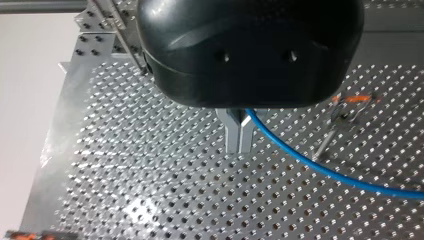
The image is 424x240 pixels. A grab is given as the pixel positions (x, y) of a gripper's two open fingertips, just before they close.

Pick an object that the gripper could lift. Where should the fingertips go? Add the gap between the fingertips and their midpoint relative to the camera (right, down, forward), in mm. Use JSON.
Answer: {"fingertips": [[319, 130], [339, 144]], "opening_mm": 31, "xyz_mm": [161, 15, 428]}

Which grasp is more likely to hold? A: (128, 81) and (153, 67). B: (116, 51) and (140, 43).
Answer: B

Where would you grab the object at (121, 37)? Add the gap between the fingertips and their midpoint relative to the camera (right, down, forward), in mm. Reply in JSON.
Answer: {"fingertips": [[120, 53], [138, 45]], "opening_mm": 33, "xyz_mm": [-148, -134, 529]}

